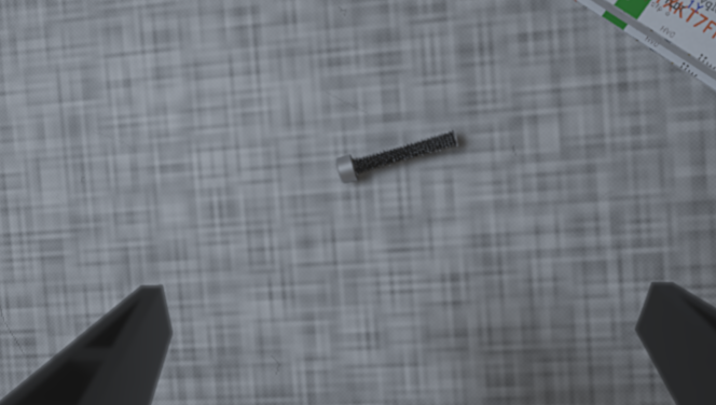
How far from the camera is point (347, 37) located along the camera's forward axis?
0.529ft

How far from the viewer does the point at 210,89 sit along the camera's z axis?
0.17m

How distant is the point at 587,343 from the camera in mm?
156

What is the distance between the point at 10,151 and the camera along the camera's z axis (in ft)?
0.57

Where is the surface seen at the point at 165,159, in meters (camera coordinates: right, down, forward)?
(-0.058, -0.013, 0.168)

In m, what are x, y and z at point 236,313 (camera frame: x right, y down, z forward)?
(-0.037, 0.034, 0.167)

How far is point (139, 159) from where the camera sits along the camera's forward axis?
168mm

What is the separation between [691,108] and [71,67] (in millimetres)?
180

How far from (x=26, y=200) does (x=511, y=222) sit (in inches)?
5.84

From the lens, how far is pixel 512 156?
15.7 cm

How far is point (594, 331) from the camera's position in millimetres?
156

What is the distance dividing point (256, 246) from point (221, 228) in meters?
0.01

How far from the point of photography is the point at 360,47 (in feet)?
0.53

